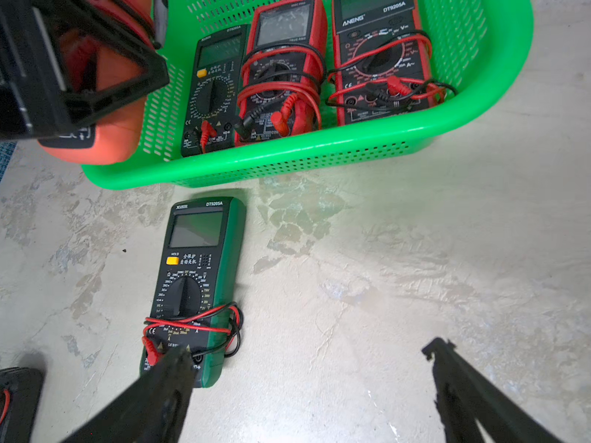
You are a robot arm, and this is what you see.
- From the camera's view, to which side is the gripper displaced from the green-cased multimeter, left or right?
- Right.
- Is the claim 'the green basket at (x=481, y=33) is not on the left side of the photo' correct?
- Yes.
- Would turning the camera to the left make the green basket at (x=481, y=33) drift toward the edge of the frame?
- Yes.
